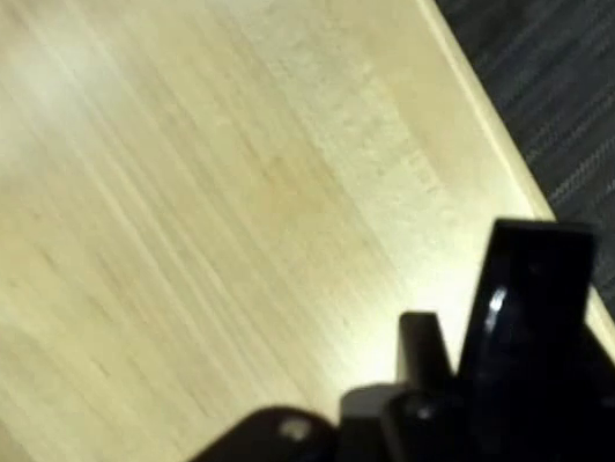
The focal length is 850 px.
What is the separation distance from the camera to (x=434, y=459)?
0.108 metres

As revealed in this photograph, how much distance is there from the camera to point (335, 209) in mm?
266

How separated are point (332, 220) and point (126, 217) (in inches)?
2.47

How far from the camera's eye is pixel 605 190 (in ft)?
4.253

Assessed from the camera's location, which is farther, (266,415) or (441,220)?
(441,220)

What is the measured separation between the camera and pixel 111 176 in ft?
0.843

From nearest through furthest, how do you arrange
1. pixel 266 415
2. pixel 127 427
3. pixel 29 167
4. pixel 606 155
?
pixel 266 415 < pixel 29 167 < pixel 127 427 < pixel 606 155

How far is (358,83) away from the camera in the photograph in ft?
0.844

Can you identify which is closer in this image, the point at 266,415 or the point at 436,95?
the point at 266,415

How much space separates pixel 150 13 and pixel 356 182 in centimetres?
7.8

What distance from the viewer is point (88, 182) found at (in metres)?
0.257

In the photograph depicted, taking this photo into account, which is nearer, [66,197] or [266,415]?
[266,415]

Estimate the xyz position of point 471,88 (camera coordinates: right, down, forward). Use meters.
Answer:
(0.050, -0.044, 0.262)

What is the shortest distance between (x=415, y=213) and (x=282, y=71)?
60 mm

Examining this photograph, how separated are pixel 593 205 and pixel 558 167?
8.5 centimetres

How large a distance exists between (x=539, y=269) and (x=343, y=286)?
13.1cm

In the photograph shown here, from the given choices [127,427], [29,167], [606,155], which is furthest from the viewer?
[606,155]

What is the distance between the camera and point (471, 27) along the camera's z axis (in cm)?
122.6

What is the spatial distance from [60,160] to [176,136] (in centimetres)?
3.4

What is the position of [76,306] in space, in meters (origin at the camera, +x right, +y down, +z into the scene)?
(-0.071, 0.023, 0.265)

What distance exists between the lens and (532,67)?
124.7cm

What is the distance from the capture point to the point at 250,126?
0.257m

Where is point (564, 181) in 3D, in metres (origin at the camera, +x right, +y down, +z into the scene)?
(0.394, -0.076, 1.288)
